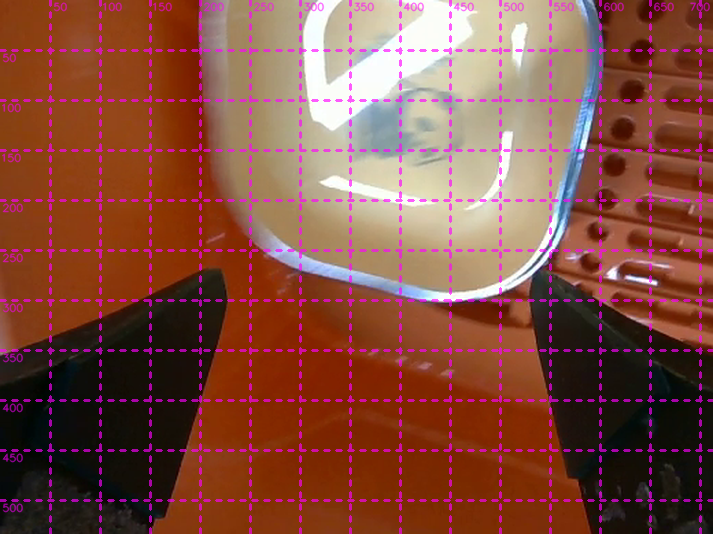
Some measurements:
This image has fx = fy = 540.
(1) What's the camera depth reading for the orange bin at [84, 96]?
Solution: ~0.182 m
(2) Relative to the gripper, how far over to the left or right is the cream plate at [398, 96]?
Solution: 0.006 m to the right
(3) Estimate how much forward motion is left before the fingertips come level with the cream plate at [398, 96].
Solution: ~0.103 m
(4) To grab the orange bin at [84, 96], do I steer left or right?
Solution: left
